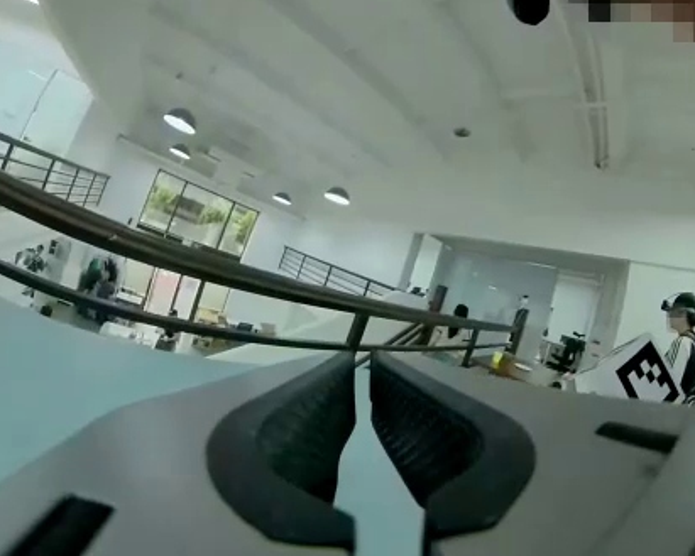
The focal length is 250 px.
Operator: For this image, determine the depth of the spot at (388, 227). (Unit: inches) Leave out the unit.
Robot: 201.1
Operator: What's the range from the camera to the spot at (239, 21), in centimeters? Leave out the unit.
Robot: 216.6
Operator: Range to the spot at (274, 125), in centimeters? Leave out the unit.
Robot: 455.2
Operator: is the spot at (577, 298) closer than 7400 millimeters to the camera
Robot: yep
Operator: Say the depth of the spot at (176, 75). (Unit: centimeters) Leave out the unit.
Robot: 321.3
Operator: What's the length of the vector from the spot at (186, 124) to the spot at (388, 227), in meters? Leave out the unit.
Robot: 3.986
